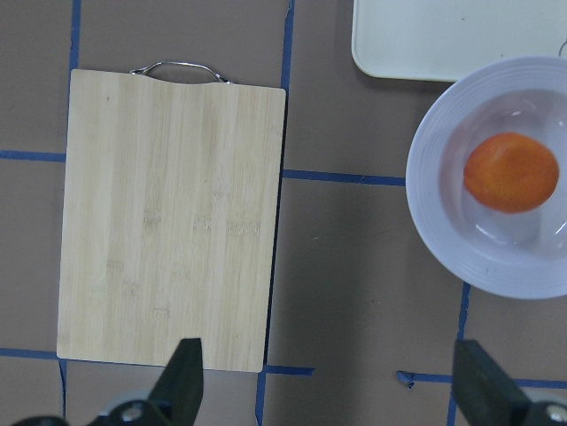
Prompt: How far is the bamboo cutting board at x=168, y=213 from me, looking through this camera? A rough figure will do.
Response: It's 48 centimeters away.

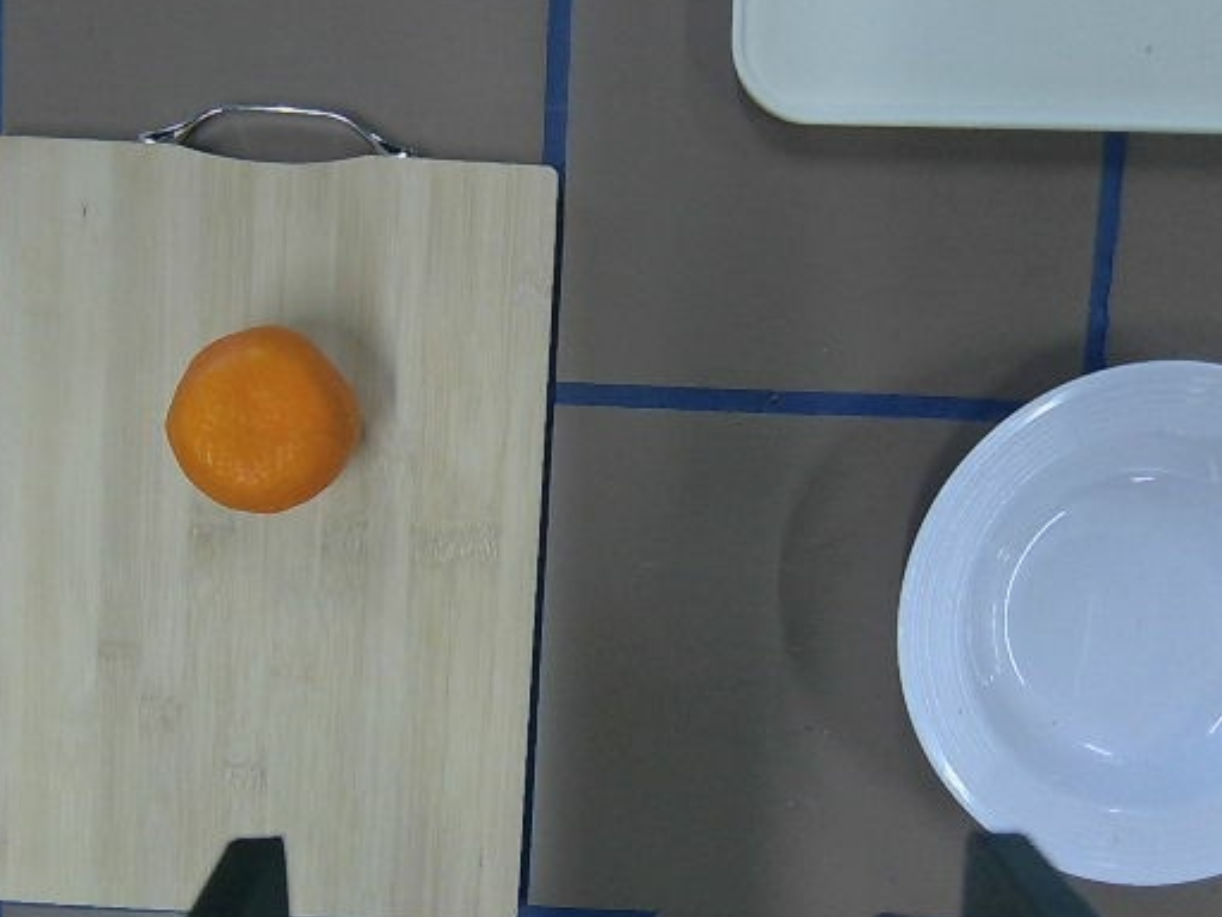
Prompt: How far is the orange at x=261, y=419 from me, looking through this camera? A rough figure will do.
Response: It's 41 centimeters away.

